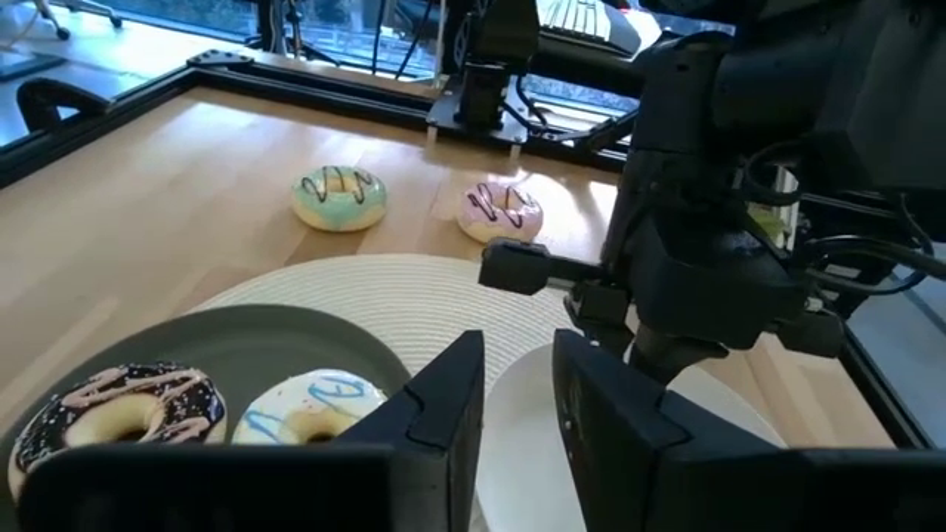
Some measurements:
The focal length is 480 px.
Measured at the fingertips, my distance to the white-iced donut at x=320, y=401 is 17.6 cm.
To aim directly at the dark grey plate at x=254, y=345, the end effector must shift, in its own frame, down.
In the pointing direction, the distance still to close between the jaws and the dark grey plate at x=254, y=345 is 16.9 cm.
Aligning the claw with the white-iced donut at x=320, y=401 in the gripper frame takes 9.3 cm to the left and 9.5 cm down.
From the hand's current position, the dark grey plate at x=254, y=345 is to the left.
